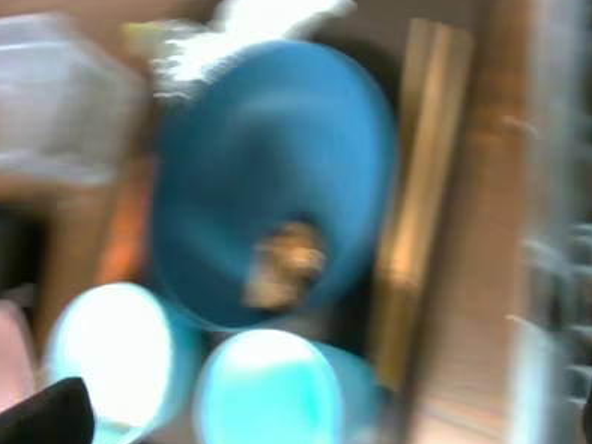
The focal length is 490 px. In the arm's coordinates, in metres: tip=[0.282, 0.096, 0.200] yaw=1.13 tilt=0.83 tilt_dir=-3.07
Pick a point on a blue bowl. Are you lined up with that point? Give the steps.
Blue bowl: pixel (277, 152)
Where the gripper would land if lowered vertically: (516, 389)
Offset right in the picture ≈ -0.163 m
Offset up in the picture ≈ 0.174 m
Picture right, in the arm's axes = (cos(yaw), sin(yaw)) = (cos(1.13), sin(1.13)) = (0.427, 0.904)
Picture up, in the arm's axes = (-sin(yaw), cos(yaw)) = (-0.904, 0.427)
Move = offset right · picture right + offset up · picture up = -0.163 · (0.427, 0.904) + 0.174 · (-0.904, 0.427) = (-0.227, -0.073) m
Goal = tip + move = (0.282, 0.096) + (-0.227, -0.073) = (0.055, 0.023) m
Length of the move = √((-0.227)² + (-0.073)²) = 0.238 m
Lined up (within 0.02 m)? 0.238 ≥ 0.02, so no
